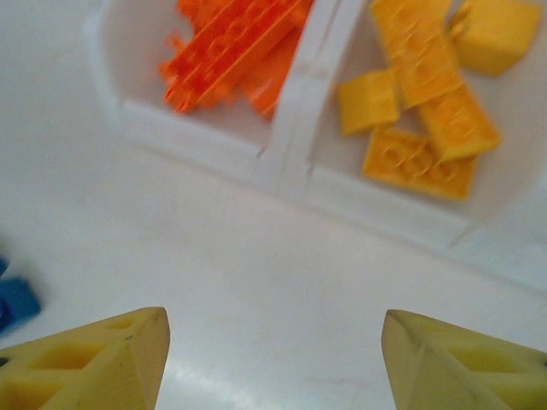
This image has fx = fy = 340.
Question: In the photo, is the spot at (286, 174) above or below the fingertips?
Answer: Above

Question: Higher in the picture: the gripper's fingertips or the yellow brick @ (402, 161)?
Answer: The yellow brick @ (402, 161)

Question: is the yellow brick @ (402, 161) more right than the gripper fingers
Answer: Yes

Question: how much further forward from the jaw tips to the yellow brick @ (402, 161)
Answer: 12.7 cm

